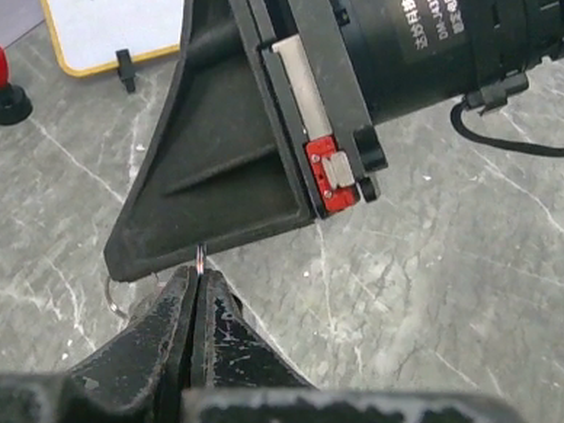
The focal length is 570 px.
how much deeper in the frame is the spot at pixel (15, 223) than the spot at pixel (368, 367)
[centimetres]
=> 9.3 cm
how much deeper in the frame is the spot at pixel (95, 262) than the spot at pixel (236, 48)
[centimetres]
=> 25.7 cm
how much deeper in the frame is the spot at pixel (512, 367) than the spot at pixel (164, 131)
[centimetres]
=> 18.0 cm
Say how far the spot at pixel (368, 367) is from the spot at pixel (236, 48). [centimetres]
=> 25.4 cm
